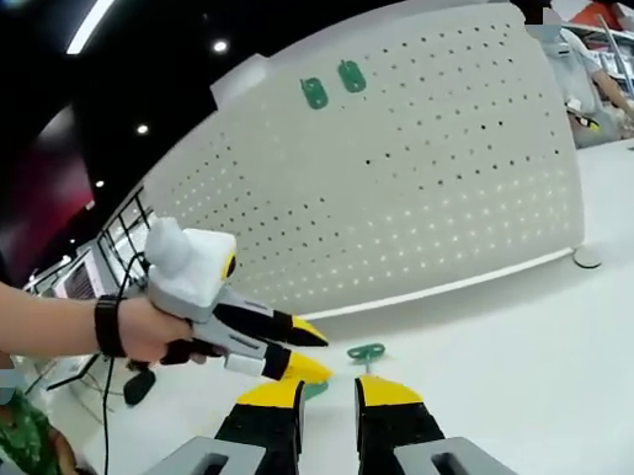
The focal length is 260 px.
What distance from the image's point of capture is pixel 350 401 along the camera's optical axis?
227mm

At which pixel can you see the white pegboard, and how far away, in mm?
[425, 175], 295 mm

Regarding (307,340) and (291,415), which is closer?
(291,415)

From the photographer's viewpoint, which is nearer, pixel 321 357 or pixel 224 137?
pixel 321 357

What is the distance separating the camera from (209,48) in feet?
7.434

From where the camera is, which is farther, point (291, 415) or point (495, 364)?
point (495, 364)

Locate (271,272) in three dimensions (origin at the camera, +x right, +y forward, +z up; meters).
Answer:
(-0.075, 0.421, -0.057)

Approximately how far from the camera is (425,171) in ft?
0.963

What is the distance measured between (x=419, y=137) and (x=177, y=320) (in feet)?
1.050

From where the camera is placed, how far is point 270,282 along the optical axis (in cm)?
43.1

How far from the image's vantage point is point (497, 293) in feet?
0.893

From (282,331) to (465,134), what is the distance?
31.0 centimetres

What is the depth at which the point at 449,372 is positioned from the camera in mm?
206

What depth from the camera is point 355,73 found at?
27.4 cm

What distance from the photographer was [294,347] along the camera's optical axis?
364mm

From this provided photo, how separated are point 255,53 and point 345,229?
309.6 cm

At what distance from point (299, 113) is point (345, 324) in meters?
0.306

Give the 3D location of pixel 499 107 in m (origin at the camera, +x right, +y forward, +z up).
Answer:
(0.217, 0.231, 0.165)
